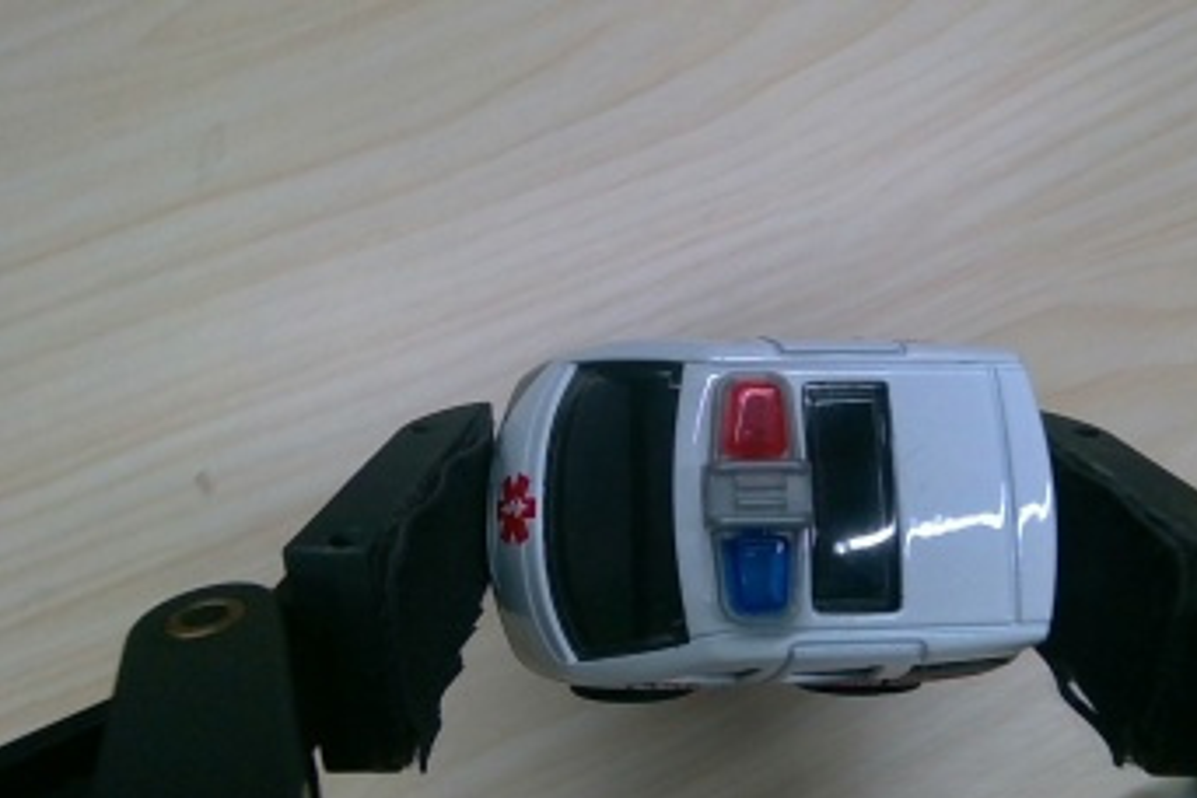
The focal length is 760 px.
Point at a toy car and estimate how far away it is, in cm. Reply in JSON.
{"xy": [771, 498], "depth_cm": 6.8}
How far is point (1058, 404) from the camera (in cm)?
15.9
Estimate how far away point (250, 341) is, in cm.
16.9
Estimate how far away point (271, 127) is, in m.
0.18
